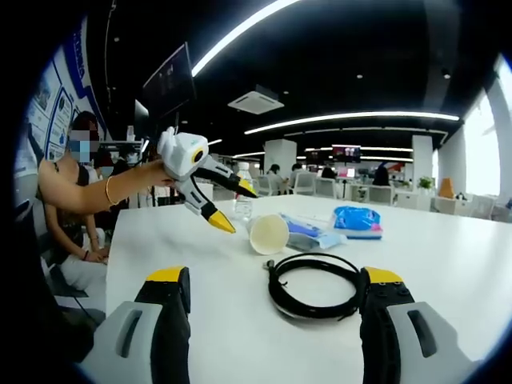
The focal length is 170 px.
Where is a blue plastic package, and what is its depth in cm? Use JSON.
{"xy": [356, 222], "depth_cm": 38.1}
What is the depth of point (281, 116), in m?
4.772
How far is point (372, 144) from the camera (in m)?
4.826
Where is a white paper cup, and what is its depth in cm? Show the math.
Position in the image: (269, 234)
Edges: (249, 238), (288, 230)
Apparent size = sqrt((288 - 249)^2 + (238 - 230)^2) = 40 px
Actual size: about 7.3 cm
Distance = focal length * actual size / apparent size = 170 * 7.3 / 40 = 31.0 cm
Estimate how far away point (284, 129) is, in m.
5.381
